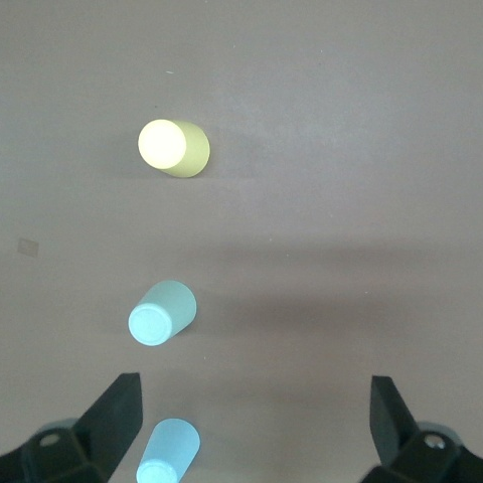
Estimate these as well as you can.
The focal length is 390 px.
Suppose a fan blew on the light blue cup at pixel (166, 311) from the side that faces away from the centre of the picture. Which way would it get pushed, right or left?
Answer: Right.
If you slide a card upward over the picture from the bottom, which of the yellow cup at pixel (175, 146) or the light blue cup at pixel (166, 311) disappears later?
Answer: The yellow cup.
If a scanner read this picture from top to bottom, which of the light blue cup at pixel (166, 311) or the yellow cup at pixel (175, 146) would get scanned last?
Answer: The light blue cup.
